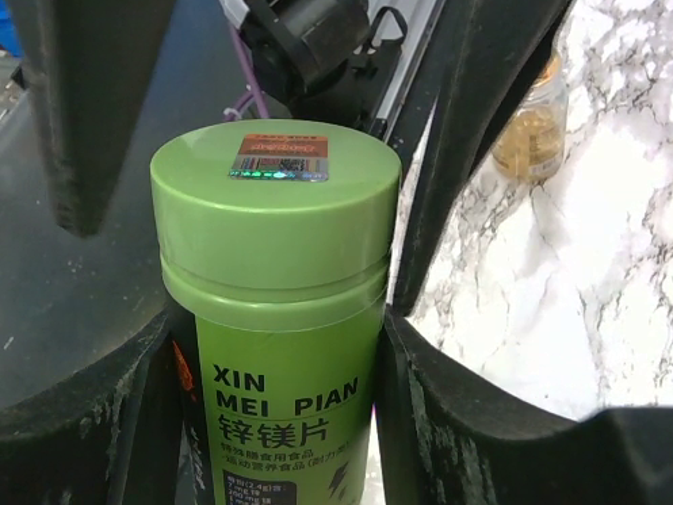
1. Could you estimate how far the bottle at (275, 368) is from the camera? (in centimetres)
Maybe 10 centimetres.
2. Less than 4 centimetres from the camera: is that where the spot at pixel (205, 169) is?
no
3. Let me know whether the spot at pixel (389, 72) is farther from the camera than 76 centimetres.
no
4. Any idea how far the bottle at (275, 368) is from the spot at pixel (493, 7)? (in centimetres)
It's about 7 centimetres.
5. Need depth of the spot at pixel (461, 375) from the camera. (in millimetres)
Maybe 95 millimetres.
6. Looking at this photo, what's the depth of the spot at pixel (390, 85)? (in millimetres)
Somewhere near 489 millimetres.
